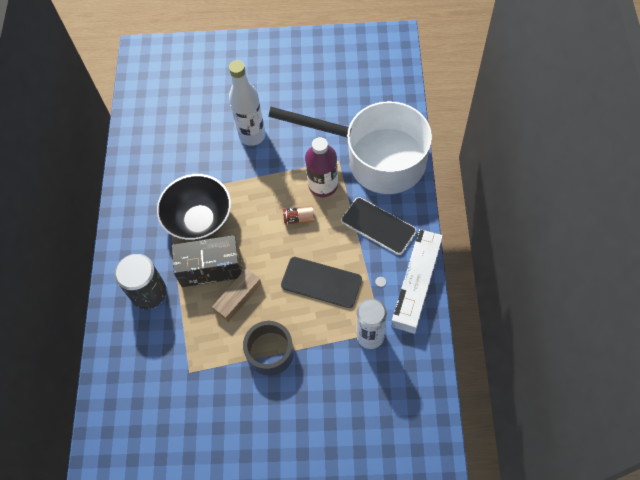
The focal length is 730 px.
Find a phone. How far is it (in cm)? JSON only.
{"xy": [378, 226], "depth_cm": 148.8}
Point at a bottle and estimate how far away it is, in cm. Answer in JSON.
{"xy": [321, 168], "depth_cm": 143.4}
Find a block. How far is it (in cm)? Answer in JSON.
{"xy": [237, 295], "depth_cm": 141.2}
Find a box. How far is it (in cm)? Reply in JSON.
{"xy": [416, 281], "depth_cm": 140.0}
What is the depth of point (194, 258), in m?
1.40
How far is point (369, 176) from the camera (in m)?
1.49
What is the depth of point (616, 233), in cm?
101.4
